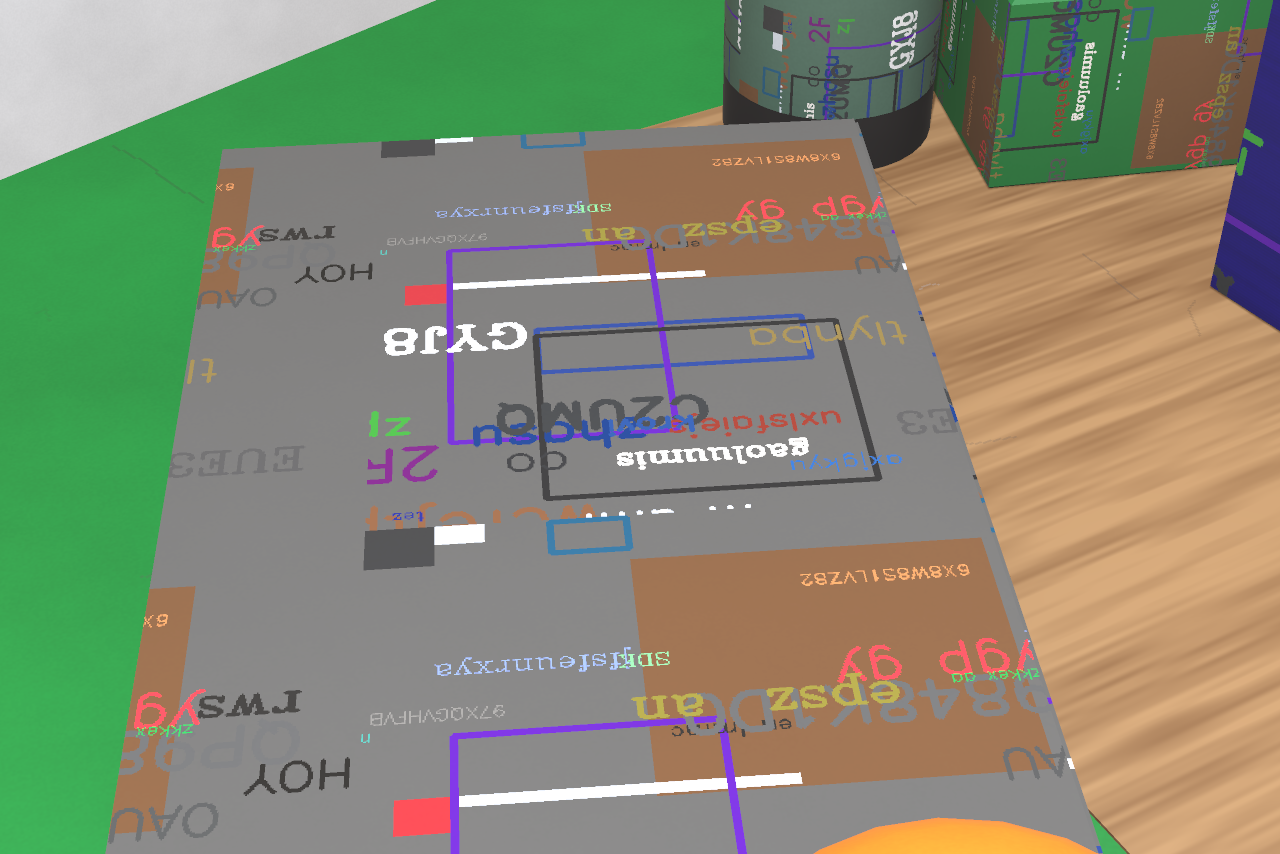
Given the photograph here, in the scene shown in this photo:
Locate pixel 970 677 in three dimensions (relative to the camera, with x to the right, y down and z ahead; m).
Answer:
(0.053, 0.040, 0.308)

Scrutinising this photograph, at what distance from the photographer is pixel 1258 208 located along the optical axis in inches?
16.02

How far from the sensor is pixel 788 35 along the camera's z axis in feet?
1.47

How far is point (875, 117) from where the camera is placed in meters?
0.46

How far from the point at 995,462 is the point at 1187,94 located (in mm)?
125

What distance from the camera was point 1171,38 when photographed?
44.2cm

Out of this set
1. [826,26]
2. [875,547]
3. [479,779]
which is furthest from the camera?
[826,26]

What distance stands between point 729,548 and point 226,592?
86 millimetres

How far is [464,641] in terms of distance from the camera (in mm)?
315

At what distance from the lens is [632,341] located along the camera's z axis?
378mm

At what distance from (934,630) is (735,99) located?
0.19m

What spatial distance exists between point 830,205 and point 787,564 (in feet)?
0.38

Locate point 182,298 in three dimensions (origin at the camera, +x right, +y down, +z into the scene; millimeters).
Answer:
(-103, -29, 429)

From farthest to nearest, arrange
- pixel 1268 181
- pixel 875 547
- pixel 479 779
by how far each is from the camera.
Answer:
pixel 1268 181, pixel 875 547, pixel 479 779

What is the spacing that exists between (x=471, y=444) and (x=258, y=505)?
0.04 m

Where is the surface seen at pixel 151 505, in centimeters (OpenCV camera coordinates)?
(-9.6, 1.5, 37.5)

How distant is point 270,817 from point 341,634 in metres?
0.04

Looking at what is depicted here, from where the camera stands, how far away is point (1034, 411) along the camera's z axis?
1.295 feet

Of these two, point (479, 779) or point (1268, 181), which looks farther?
point (1268, 181)

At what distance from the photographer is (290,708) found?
0.30 metres

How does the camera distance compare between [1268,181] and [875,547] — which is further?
[1268,181]

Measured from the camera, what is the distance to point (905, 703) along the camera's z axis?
304mm
